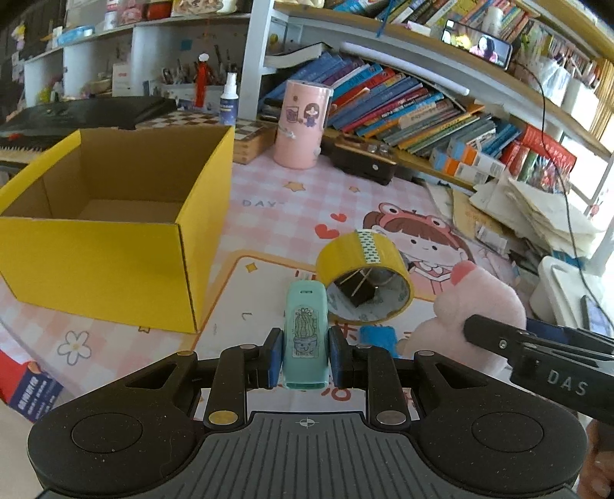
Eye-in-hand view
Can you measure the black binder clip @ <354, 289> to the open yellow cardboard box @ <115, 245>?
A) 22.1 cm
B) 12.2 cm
A) 22.1 cm
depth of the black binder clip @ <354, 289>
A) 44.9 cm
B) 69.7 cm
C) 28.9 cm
C) 28.9 cm
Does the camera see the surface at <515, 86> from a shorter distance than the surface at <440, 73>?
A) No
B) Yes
B) Yes
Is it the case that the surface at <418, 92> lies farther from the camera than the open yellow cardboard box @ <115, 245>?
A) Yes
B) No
A) Yes
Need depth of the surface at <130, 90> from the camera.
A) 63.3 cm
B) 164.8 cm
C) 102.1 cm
A) 63.3 cm
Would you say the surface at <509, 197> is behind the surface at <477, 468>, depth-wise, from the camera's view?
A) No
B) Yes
B) Yes
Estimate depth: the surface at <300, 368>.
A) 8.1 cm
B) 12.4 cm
B) 12.4 cm
